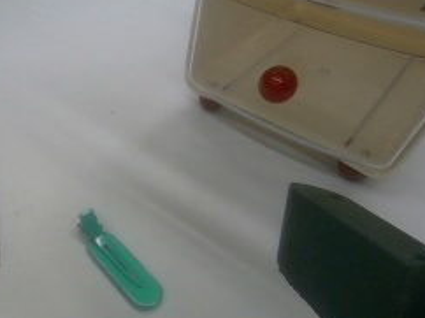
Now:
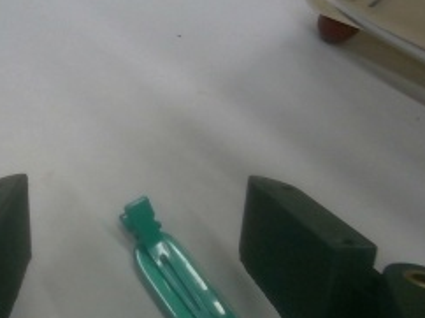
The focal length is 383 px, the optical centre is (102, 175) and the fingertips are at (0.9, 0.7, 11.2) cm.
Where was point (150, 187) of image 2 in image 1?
[95, 207]
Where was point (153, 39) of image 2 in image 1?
[92, 114]
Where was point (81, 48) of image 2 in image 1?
[43, 121]
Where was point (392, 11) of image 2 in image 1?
[236, 92]
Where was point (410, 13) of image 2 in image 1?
[244, 93]
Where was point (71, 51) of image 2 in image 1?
[36, 124]
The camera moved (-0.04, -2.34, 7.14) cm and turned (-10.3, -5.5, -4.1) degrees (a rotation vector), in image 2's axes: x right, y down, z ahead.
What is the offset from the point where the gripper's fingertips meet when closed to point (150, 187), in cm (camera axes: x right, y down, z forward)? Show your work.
Same point in image 1: (95, 207)
Lens distortion: small
Without the rotation = (95, 207) rotated by (10.3, 5.5, 4.1) degrees = (132, 139)
Parallax in y = 139 − 187 = -48 px
Pixels from centre = 139 − 175 = -36 px
Depth = (focal length × move down − pixels from centre × move ahead) / parallax = (383 × (-2.34) − (-36) × 7.14) / (-48) = (-896.22 − (-257.04)) / (-48) = -639.18 / (-48) = 13.3 cm
Right of the camera = (x − centre x) × depth / focal length = (150 − 102) × 13.3 / 383 = 1.7 cm
Down from the camera = (y − centre y) × depth / focal length = (187 − 175) × 13.3 / 383 = 0.4 cm
Offset = (right, down, depth) − fingertips = (1.7, 0.4, 13.3) − (0.9, 0.7, 11.2) = (0.8, -0.3, 2.1) cm
Would the fingertips close on that exact spot? no
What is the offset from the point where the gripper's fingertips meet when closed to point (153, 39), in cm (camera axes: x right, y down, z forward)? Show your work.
Same point in image 1: (92, 114)
Lens distortion: small, but there's too little parallax to triangulate reliably
Estimated depth ≈ 17.4 cm
Right of the camera = (x − centre x) × depth / focal length = (153 − 102) × 17.4 / 383 = 2.3 cm
Down from the camera = (y − centre y) × depth / focal length = (39 − 175) × 17.4 / 383 = -6.2 cm
Offset = (right, down, depth) − fingertips = (2.3, -6.2, 17.4) − (0.9, 0.7, 11.2) = (1.4, -6.9, 6.2) cm
Would the fingertips close on that exact spot? no
